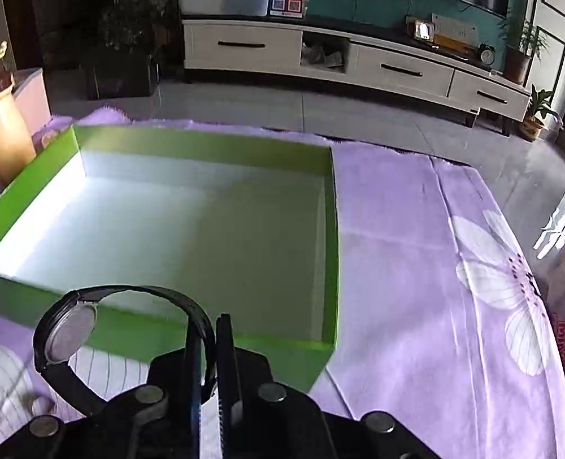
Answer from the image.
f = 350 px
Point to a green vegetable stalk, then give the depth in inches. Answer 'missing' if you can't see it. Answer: missing
camera-to-pixel x=39, y=405 minus camera-to-pixel x=234, y=379? A rough figure will do. Reply in plain English. Answer: Along the optical axis, pixel x=39, y=405 lies beyond pixel x=234, y=379 by 4 inches.
Please give distance of the black wristwatch at x=81, y=330 from pixel x=191, y=425. A rough figure will do. Reply in plain English. Answer 'missing' if you can't see it. Answer: The segment joining the black wristwatch at x=81, y=330 and pixel x=191, y=425 has a length of 3 inches.
Locate the green box with one point. Answer 'missing' if you can't see it. Answer: x=35, y=203
